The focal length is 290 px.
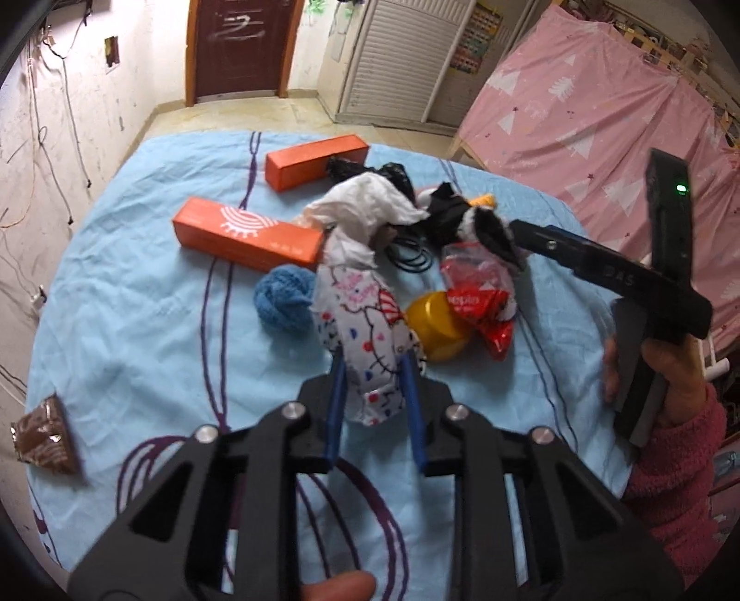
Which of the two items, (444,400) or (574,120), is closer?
(444,400)

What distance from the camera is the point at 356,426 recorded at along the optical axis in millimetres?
126

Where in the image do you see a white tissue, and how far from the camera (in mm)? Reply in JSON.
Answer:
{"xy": [365, 199], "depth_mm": 147}

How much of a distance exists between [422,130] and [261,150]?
2.36 meters

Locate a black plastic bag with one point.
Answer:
[393, 174]

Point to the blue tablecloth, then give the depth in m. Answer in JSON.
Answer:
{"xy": [138, 324], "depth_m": 0.115}

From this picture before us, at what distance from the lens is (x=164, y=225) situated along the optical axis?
0.504ft

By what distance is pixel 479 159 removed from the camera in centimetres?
158.5

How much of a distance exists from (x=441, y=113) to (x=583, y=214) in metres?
1.61

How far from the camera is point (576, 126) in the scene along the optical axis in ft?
3.31

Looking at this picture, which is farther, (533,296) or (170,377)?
(533,296)

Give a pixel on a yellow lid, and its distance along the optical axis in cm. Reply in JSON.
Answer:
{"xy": [437, 331], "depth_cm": 14.3}

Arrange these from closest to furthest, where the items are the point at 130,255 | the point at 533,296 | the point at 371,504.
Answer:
the point at 371,504 < the point at 130,255 < the point at 533,296

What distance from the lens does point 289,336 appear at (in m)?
0.14

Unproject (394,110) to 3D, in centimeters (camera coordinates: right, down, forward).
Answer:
(15.9, -143.5, 191.5)

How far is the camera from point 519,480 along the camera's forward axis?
6.0cm

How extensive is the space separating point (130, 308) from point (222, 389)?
0.08 meters

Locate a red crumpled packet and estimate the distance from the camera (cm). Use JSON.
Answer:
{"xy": [481, 296], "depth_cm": 13.8}

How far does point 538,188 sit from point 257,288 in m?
1.60

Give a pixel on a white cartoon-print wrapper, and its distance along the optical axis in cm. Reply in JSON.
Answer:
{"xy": [358, 333], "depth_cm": 11.2}

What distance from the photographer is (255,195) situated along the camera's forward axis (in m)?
0.19

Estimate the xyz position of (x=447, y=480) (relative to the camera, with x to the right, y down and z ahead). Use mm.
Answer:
(37, 95, 119)

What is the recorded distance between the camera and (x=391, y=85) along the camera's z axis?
1.71 metres
